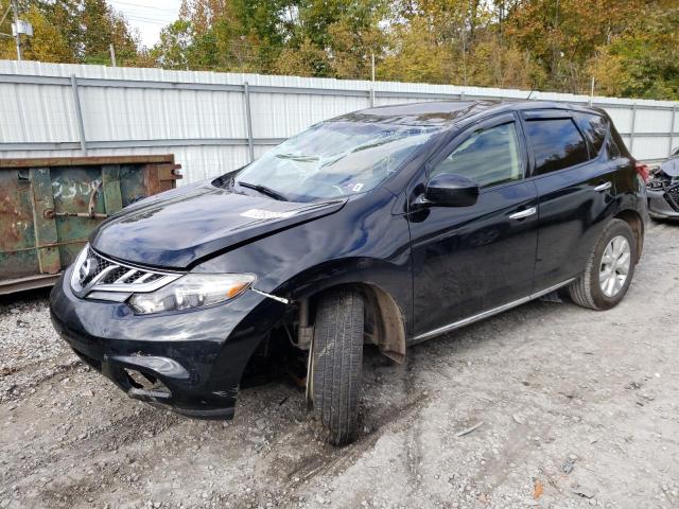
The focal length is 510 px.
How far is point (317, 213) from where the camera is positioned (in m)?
2.51

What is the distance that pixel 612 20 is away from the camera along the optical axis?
26453 mm

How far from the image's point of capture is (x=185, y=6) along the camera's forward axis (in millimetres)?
33844

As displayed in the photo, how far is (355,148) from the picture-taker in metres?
3.23

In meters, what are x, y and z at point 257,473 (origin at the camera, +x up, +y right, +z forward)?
(-1.02, -0.38, 2.38)

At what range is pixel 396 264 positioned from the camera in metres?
2.65

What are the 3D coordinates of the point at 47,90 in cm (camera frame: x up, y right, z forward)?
(262, -467, 820)

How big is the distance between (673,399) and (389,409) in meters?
1.64

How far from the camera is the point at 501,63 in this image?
2456 centimetres

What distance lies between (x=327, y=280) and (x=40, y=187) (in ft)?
11.0

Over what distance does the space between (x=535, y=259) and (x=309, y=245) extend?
182cm

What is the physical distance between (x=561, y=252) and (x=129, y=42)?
1539 inches

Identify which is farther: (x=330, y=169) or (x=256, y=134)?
(x=256, y=134)

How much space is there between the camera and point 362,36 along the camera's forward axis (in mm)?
24250

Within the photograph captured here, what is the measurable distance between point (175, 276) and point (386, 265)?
103 cm

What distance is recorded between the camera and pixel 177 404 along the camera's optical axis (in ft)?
7.27

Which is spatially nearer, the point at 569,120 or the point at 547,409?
the point at 547,409

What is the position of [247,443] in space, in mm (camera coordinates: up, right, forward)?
(-962, -466, 2609)

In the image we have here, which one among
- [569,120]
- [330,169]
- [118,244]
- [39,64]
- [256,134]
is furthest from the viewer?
[256,134]

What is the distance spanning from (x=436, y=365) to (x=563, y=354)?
0.92 m

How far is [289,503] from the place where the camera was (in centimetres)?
219

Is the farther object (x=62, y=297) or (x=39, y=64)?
(x=39, y=64)

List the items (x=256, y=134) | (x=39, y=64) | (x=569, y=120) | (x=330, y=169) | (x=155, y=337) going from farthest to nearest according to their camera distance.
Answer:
(x=256, y=134)
(x=39, y=64)
(x=569, y=120)
(x=330, y=169)
(x=155, y=337)
